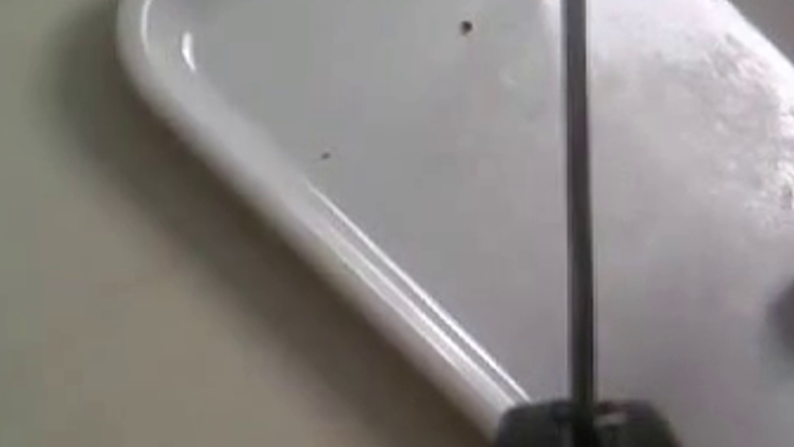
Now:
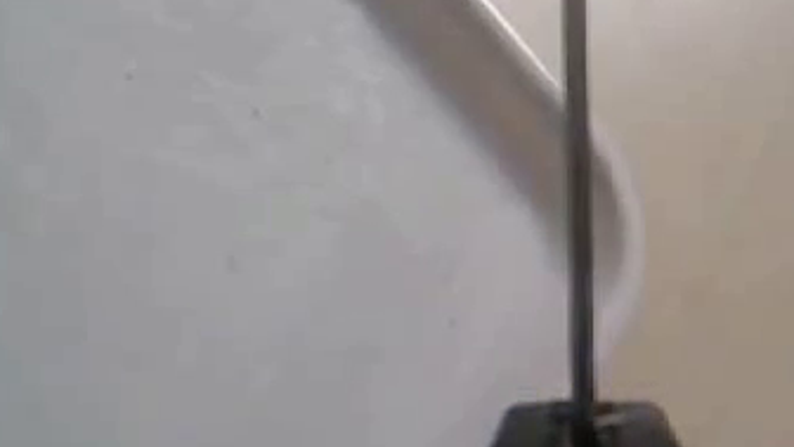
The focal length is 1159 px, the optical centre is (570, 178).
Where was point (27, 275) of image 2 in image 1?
[745, 258]
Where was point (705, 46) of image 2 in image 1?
out of view
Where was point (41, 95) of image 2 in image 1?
[731, 172]
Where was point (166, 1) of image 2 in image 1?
[772, 122]
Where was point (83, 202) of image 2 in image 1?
[760, 223]
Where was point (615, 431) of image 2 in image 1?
on the gripper
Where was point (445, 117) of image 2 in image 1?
out of view
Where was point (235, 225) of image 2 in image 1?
out of view
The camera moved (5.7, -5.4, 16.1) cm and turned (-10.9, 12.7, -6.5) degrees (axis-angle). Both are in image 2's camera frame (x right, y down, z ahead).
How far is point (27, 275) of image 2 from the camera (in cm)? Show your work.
Same point in image 1: (745, 258)
Lens distortion: small
Corrected for the turn = (745, 258) rotated by (10.9, -12.7, 6.5) degrees = (489, 41)
Shift in x = 489 - 27 = 462 px
Pixels from centre = 489 - 570 = -81 px
Depth = (focal length * move right - pixels from centre * move ahead) / shift = (1159 * 5.7 - (-81) * 16.1) / 462 = (6606.3 - (-1304.1)) / 462 = 7910.4 / 462 = 17.1 cm
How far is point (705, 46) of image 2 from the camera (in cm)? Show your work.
Same point in image 1: out of view, so can't triangulate
Depth ~ 29.6 cm
